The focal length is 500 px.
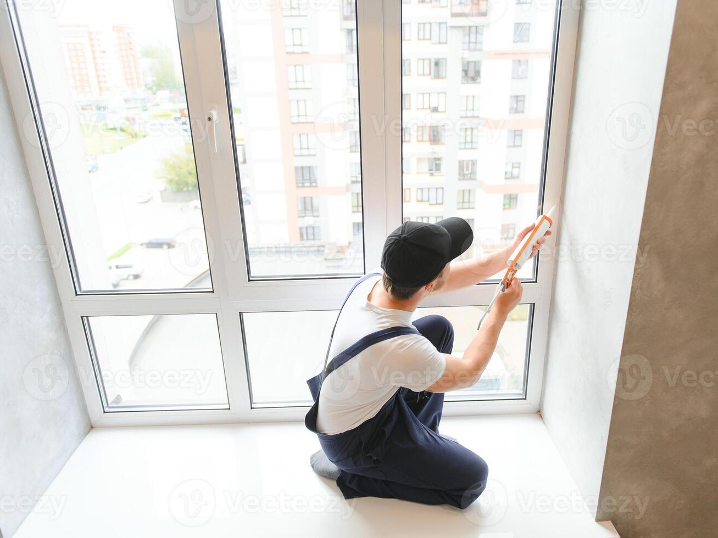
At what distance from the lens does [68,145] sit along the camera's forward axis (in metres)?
1.66

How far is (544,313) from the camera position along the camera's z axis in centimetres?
179

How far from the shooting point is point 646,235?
1194 millimetres

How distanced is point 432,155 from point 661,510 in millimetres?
1320

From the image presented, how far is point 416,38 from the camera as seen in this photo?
154cm

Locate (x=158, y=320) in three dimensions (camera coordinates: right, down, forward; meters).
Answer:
(-0.74, 0.19, 1.87)

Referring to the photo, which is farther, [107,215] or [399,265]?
[107,215]

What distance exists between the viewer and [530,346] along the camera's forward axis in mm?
1864

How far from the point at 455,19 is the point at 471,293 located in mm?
902

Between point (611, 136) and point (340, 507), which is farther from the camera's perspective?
point (340, 507)

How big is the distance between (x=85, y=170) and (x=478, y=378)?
143 centimetres

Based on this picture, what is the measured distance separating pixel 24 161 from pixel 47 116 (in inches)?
6.4

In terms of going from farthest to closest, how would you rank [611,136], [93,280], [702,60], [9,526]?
[93,280] > [9,526] > [611,136] > [702,60]

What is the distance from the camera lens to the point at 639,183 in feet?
3.89

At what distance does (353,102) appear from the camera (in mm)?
1604

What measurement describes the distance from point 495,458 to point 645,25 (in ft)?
4.58

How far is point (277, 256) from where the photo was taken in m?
1.77

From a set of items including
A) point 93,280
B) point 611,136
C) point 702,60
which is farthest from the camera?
point 93,280

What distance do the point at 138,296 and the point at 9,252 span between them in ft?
1.32

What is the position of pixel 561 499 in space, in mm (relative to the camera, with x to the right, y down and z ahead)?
(645, 735, 1563)

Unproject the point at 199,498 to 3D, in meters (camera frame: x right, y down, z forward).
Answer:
(-0.52, 0.75, 1.65)

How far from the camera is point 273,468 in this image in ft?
5.75

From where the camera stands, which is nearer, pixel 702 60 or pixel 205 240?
pixel 702 60
